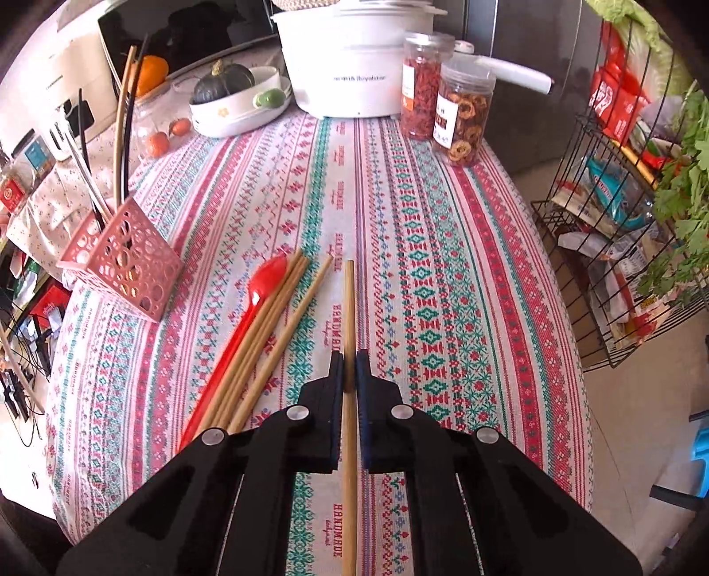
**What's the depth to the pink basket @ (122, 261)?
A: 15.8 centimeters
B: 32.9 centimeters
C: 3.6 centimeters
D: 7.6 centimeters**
A

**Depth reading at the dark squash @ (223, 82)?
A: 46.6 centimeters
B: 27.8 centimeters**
B

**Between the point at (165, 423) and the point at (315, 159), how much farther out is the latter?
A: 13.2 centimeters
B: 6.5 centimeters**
A

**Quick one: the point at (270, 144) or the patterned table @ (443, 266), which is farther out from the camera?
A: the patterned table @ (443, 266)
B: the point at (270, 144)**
B

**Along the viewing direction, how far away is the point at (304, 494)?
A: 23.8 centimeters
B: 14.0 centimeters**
B

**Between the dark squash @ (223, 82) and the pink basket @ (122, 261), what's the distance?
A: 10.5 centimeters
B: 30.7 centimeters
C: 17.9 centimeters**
B

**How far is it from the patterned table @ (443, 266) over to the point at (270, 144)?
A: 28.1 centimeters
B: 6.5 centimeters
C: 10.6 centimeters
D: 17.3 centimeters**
A

